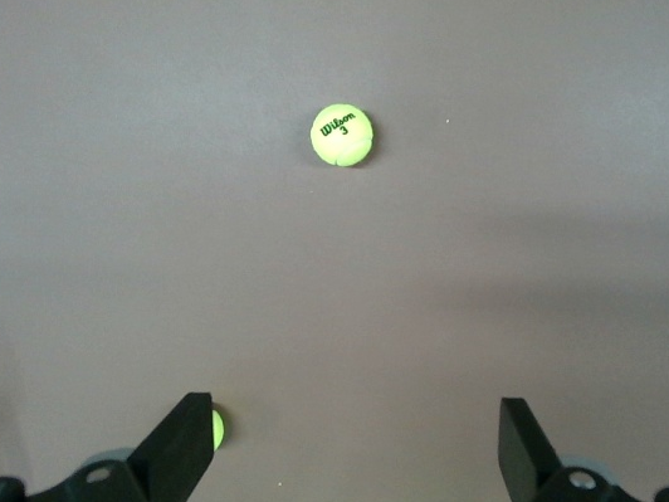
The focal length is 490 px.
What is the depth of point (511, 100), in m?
0.57
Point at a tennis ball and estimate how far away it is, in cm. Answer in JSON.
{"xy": [342, 128], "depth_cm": 52.0}
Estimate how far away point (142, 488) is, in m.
0.11
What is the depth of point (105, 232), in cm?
61.4
